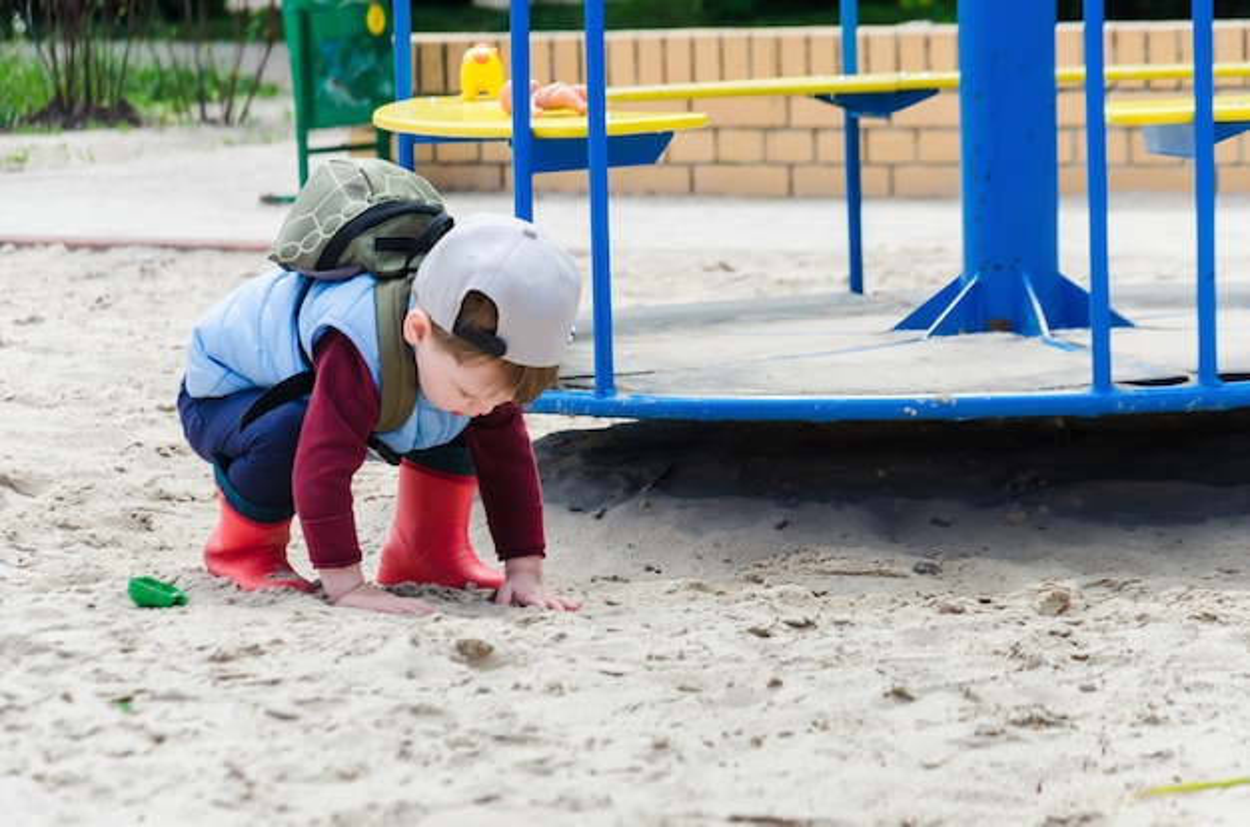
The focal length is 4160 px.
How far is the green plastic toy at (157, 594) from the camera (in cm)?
630.1
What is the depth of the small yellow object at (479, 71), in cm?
1087.5
